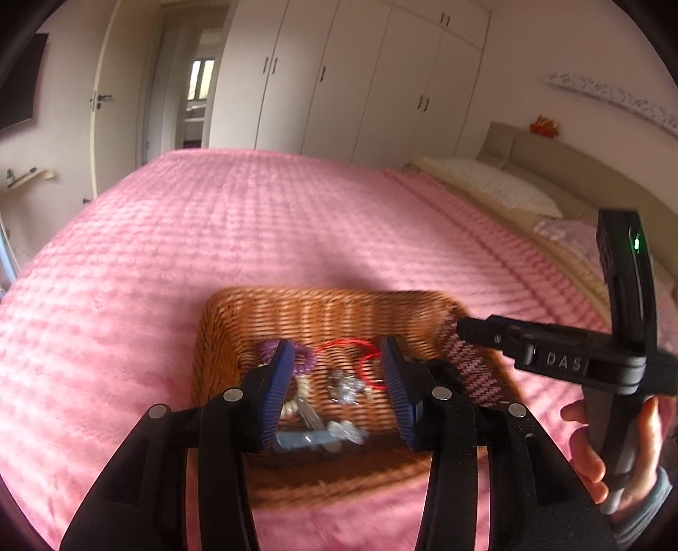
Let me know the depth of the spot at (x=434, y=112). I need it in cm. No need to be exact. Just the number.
179
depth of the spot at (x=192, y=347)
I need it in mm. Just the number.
227
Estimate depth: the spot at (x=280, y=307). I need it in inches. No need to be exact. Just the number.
10
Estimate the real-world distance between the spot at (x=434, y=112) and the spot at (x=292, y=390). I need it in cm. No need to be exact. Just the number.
237
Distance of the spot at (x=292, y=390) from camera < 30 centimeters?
Yep
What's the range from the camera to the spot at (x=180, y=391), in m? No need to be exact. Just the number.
0.19
